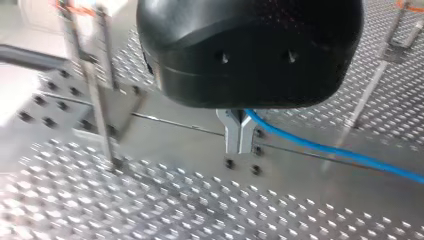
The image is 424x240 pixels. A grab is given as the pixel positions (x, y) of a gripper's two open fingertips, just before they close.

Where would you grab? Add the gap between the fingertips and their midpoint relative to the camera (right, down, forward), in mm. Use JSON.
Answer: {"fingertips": [[309, 139], [314, 159]], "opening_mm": 33, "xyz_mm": [119, 24, 376]}

